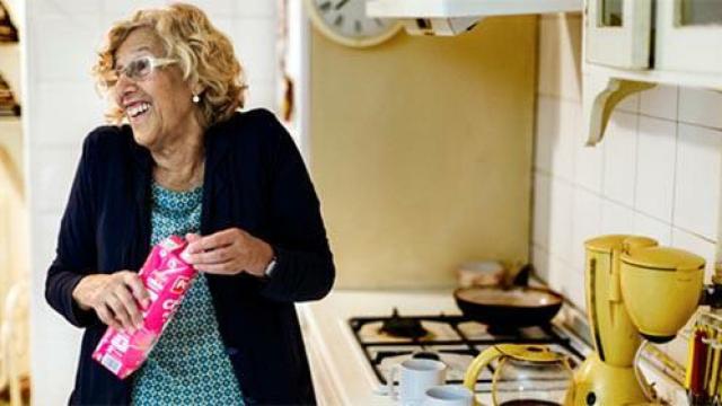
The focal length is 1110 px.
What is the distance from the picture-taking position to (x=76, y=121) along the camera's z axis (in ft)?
7.54

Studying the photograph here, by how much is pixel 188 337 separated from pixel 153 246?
0.54 ft

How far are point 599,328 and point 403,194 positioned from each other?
116 cm

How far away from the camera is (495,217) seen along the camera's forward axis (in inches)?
111

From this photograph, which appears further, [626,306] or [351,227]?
[351,227]

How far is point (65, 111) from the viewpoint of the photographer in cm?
229

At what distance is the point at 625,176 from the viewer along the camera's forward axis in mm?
2188

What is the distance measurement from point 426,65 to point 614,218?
0.69 metres

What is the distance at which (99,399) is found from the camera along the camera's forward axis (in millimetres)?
1862

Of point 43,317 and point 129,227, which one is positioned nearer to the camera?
point 129,227

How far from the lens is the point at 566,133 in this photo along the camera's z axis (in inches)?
101

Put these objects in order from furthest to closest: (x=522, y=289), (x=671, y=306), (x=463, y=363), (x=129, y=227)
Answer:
1. (x=522, y=289)
2. (x=463, y=363)
3. (x=129, y=227)
4. (x=671, y=306)

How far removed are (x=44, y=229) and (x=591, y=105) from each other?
1.20 m

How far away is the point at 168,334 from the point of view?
6.08 ft

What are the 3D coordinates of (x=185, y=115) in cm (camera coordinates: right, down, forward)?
(-30, -15, 190)

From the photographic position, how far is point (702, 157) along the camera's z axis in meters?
1.83

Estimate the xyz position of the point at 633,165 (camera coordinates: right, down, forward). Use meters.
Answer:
(0.52, -0.07, 2.14)

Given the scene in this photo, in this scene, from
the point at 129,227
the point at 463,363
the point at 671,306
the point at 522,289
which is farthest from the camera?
the point at 522,289

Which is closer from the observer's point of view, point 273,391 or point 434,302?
point 273,391

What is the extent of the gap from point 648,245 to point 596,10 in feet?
1.17

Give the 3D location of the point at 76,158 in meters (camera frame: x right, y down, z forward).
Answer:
(-0.59, -0.09, 2.30)

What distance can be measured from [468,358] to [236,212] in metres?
0.62

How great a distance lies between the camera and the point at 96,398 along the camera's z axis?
1869mm
